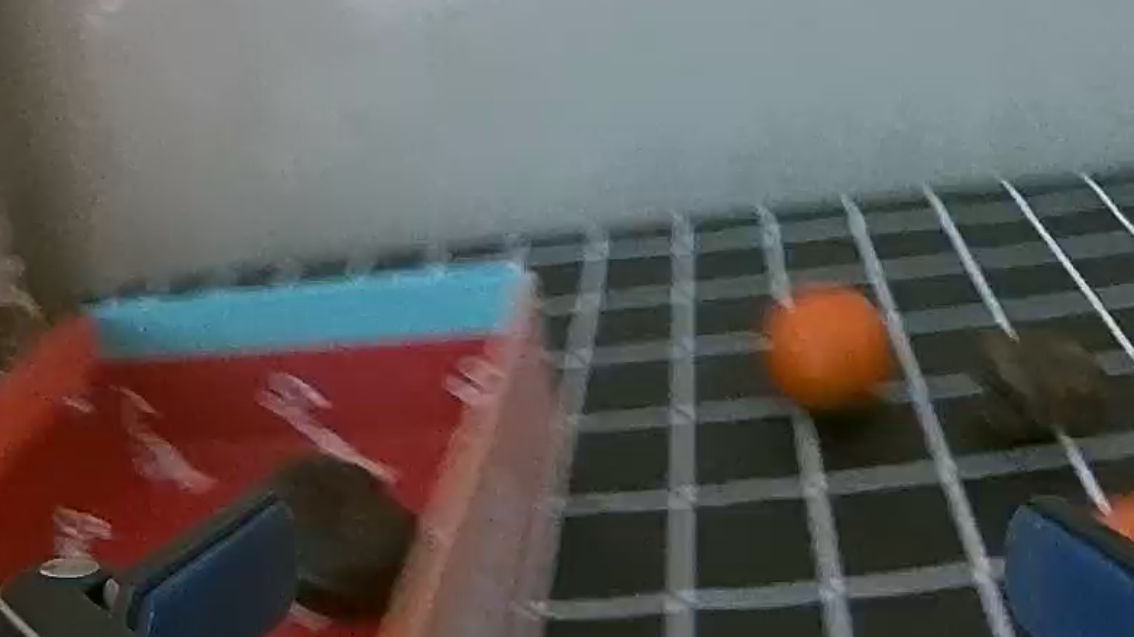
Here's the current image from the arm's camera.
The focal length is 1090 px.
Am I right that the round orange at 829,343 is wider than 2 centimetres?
Yes
